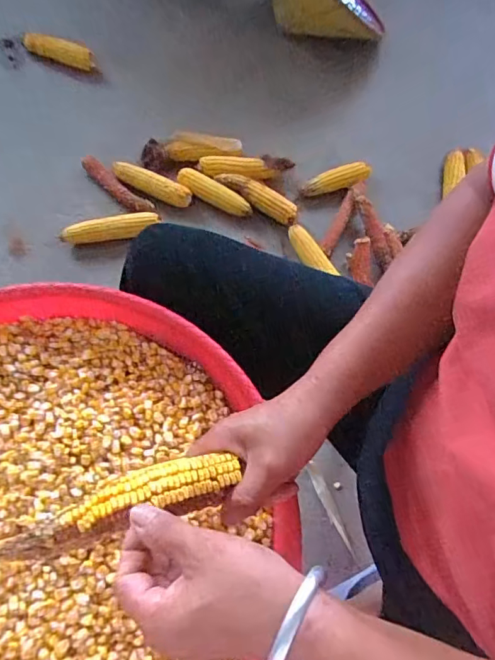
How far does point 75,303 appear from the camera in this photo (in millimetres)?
491

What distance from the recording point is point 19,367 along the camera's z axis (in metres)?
0.480

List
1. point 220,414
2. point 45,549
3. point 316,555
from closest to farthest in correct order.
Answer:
point 45,549 → point 220,414 → point 316,555

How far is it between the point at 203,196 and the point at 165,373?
2.196ft

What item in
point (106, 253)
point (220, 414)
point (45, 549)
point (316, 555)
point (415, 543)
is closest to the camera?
point (45, 549)

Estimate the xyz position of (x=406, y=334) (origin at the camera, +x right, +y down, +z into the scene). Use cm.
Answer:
(12.5, 0.4, 36.9)

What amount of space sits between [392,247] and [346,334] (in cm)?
71.4

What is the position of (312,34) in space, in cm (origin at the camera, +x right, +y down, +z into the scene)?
(19.3, -87.2, 139.0)

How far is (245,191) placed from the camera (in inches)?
41.38

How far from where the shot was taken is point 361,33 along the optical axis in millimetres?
1457

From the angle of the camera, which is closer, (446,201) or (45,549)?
(45,549)

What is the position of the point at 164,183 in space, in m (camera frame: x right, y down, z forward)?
(-0.185, -0.327, 1.049)

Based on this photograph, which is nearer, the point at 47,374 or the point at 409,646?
the point at 409,646

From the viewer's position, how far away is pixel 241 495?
33.6 cm

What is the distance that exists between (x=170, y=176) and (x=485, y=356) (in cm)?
96.0

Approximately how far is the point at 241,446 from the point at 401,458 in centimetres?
13.6

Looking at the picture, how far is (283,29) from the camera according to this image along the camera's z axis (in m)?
1.339

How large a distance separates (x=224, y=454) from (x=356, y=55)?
5.352 ft

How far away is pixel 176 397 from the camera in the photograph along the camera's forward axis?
1.562 feet

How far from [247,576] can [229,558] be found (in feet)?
0.045

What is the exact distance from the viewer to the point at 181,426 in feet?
1.511

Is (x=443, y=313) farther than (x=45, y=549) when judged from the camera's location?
Yes

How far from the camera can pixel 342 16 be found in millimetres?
1349
